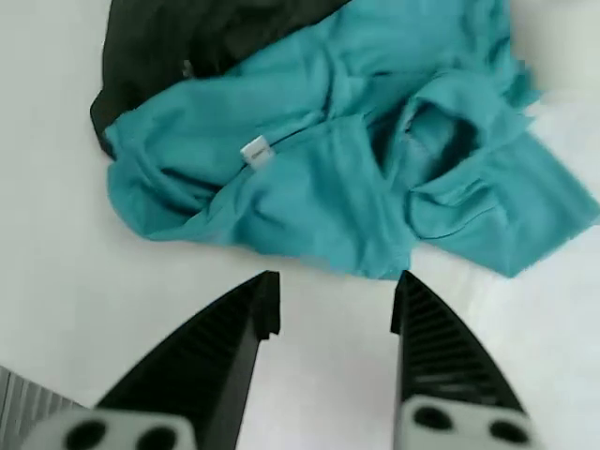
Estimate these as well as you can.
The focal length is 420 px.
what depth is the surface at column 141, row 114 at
About 0.235 m
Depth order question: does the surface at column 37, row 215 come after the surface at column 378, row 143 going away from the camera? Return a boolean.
True
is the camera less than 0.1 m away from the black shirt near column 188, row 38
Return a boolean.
False
